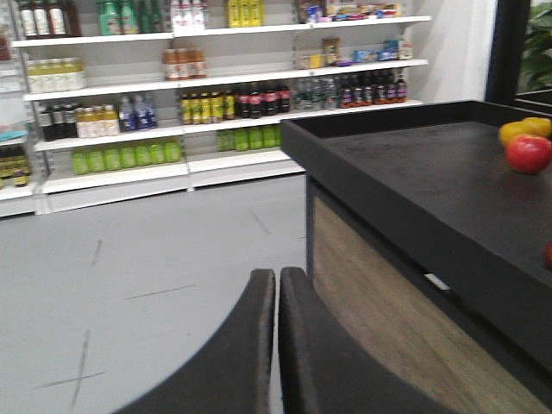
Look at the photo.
camera-to-spot at x=46, y=19 distance (m) = 2.46
range to the spot at x=514, y=267 (m) = 0.51
the spot at x=262, y=84 z distance from camera (m) = 3.09
the spot at x=455, y=371 depth (m) = 0.76
the spot at x=237, y=260 depth (m) = 2.02
